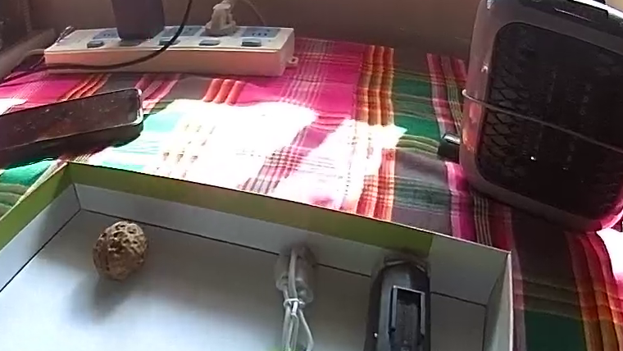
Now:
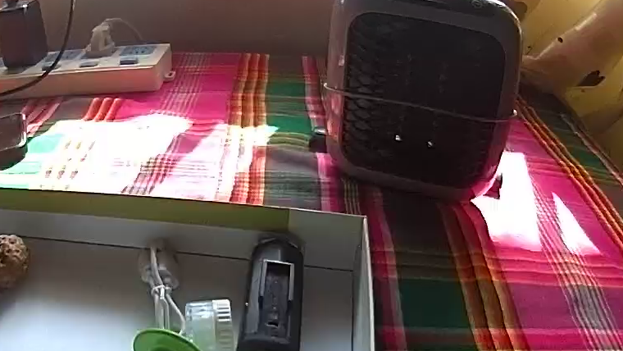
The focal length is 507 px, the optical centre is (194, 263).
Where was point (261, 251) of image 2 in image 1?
[389, 273]
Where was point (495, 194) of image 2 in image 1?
[619, 227]
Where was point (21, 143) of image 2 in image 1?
[137, 121]
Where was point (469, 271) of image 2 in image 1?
[592, 309]
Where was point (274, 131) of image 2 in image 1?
[402, 133]
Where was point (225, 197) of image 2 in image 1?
[353, 201]
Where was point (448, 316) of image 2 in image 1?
out of view
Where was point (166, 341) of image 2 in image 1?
out of view
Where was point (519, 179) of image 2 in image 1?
out of view
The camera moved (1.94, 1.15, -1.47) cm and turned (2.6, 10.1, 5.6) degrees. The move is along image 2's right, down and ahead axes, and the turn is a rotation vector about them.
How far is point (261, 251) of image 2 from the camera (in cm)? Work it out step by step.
Match in image 1: (389, 273)
Lens distortion: too large to triangulate
Depth by eye ≈ 23.5 cm
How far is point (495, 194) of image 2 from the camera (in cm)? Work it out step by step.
Match in image 1: (619, 227)
Lens distortion: too large to triangulate
Depth by eye ≈ 30.3 cm
